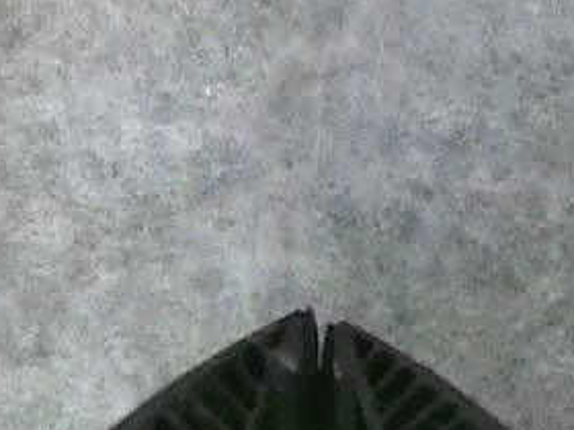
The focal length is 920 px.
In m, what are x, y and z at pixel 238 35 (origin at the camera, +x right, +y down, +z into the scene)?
(-0.008, -0.029, 0.152)

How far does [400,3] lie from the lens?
14.7 centimetres

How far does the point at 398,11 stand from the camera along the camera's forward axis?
5.80 inches

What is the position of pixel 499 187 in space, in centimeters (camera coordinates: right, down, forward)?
(3.3, -0.4, 14.1)

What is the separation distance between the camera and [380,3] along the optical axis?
148mm

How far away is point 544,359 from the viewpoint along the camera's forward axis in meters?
0.137

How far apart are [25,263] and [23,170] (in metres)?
0.015

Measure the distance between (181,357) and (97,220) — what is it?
0.026m

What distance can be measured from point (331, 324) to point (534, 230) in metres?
0.036

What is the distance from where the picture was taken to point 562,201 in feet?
0.457

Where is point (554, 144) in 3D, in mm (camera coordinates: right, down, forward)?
(42, -11, 141)

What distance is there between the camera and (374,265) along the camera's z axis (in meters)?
0.143

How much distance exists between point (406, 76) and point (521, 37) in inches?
0.76

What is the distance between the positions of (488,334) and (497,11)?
5.1 centimetres

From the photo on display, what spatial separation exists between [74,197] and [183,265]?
0.021m

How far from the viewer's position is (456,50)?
145 millimetres

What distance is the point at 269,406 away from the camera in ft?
0.368

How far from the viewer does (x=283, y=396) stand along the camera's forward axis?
11.4cm
